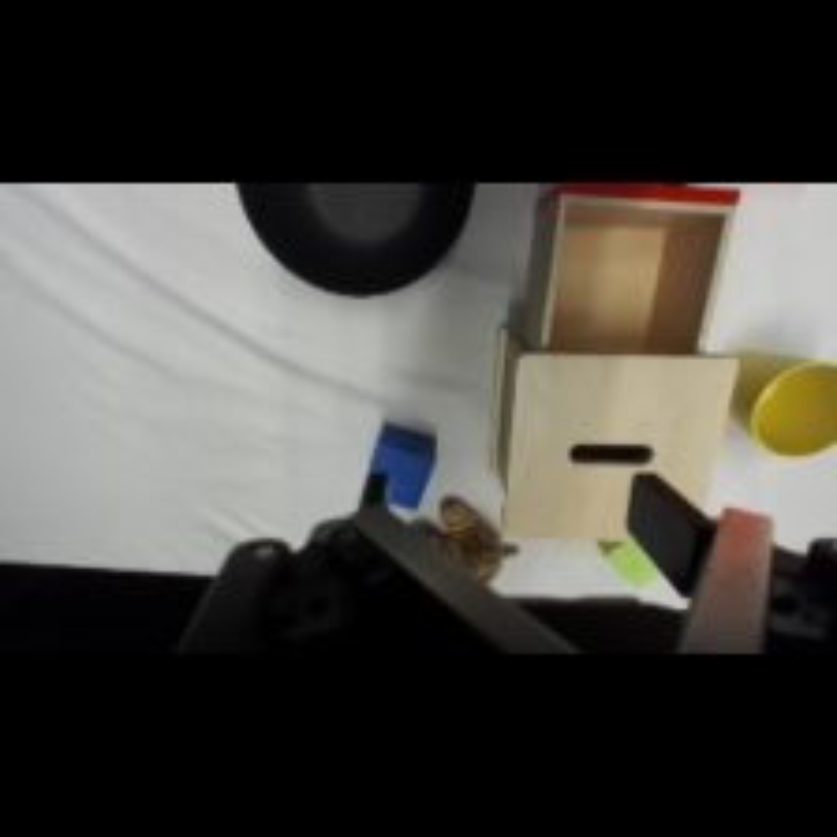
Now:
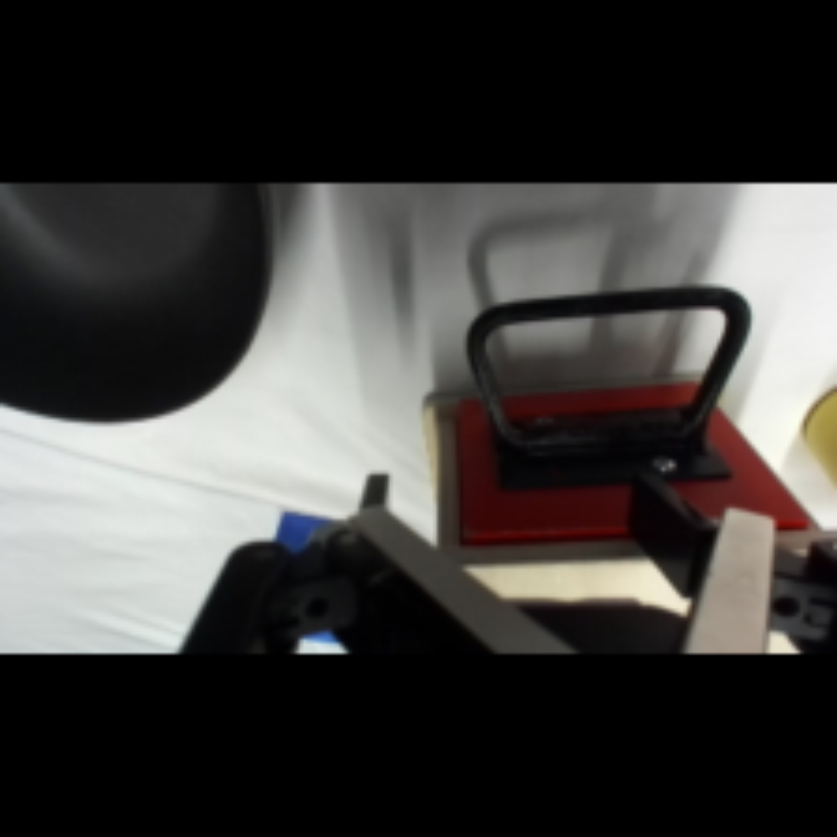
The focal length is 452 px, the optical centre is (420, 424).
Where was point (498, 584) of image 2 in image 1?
[552, 377]
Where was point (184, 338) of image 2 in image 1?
[387, 273]
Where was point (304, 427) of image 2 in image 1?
[418, 351]
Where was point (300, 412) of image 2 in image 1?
[419, 341]
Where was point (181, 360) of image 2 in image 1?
[389, 279]
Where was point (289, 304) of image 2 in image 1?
[434, 272]
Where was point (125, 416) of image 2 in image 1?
[364, 296]
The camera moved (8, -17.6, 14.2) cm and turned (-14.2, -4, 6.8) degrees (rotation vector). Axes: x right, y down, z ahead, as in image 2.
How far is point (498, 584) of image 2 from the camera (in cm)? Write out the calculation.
In image 1: (552, 377)
Lens distortion: small
Corrected for the turn = (552, 377) rotated by (14.2, 4, -6.8) degrees = (583, 237)
Shift in y = 237 - 584 = -347 px
Pixels from centre = 237 - 424 = -187 px
Depth = (focal length · move down - pixels from centre · move ahead) / shift = (452 · (-17.6) - (-187) · 14.2) / (-347) = (-7955.2 - (-2655.4)) / (-347) = -5299.8 / (-347) = 15.3 cm
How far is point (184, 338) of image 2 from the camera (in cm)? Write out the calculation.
In image 1: (387, 273)
Lens distortion: small
Corrected for the turn = (387, 273) rotated by (14.2, 4, -6.8) degrees = (390, 139)
Shift in x = 390 - 184 = 206 px
Pixels from centre = 390 - 420 = -30 px
Depth = (focal length · move right - pixels from centre · move ahead) / shift = (452 · 8 - (-30) · 14.2) / 206 = (3616 - (-426)) / 206 = 4042 / 206 = 19.6 cm
